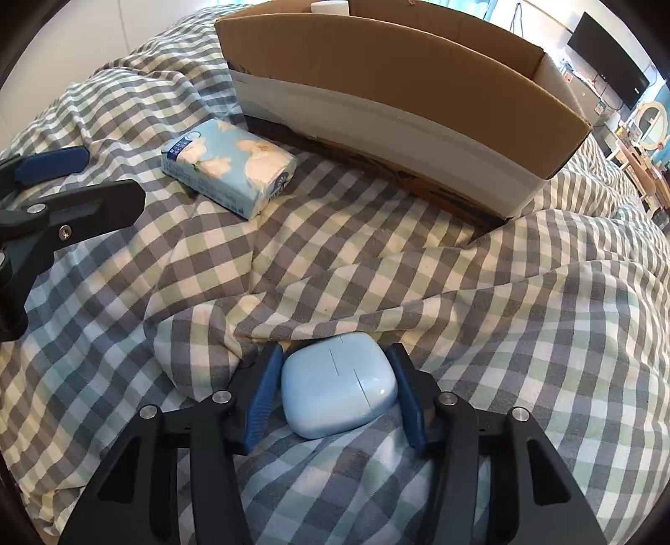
1. How much distance separates the camera from the spot at pixel (170, 167)? Use a full sentence.
Along the camera's viewing axis, the spot at pixel (170, 167) is 11.6 cm out.
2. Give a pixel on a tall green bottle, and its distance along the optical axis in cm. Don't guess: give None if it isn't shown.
None
3. For this image, determine the depth of the spot at pixel (253, 152). Use a full sentence.
Measured from the camera, the spot at pixel (253, 152) is 12.9 cm away.
4. Locate an earbud case and estimate the distance from the camera (cm). Don't guess: give None if it isn't shown.
(338, 390), 8.8 cm
5. Locate the cardboard box and estimate the distance from the camera (cm). Don't guess: give None if it isn't shown.
(401, 79), 8.8 cm
